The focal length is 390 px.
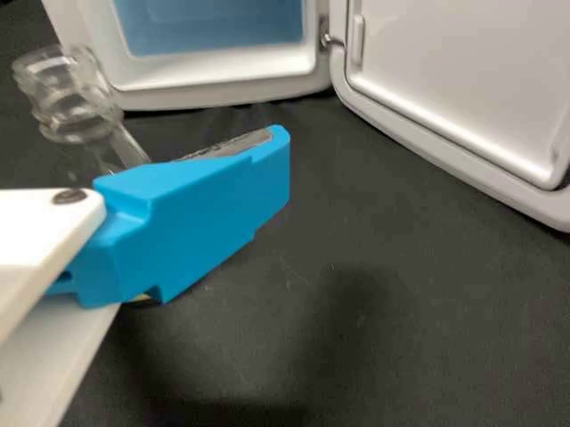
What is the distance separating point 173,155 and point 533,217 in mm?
289

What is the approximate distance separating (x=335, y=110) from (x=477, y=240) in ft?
0.655

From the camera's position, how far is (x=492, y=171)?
26.4 centimetres

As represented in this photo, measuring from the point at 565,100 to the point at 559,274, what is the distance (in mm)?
98

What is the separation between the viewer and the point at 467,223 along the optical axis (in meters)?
0.262

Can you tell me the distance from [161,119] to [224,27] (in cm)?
13.9

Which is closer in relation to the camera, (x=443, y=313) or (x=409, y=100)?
(x=443, y=313)

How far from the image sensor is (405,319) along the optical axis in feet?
0.701

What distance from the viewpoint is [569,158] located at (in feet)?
0.711

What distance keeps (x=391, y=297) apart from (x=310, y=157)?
15.3 centimetres

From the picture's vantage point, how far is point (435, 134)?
296 millimetres

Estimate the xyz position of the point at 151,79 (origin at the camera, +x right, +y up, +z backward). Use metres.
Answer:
(-0.136, 0.141, -0.409)

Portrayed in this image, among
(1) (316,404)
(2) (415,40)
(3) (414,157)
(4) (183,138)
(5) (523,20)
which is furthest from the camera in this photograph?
(4) (183,138)

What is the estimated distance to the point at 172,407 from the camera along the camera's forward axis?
190 millimetres

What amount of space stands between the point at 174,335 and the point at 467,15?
26.0cm

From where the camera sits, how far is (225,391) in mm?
193

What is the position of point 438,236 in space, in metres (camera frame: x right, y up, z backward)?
(0.103, -0.014, -0.257)

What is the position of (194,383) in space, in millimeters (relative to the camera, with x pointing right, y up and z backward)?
(-44, -86, -198)

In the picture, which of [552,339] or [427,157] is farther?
[427,157]

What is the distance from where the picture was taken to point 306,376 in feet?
0.640

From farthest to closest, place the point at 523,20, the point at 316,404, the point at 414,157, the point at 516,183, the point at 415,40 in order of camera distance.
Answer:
the point at 414,157, the point at 415,40, the point at 516,183, the point at 523,20, the point at 316,404

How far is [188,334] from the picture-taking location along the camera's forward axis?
21.9 cm
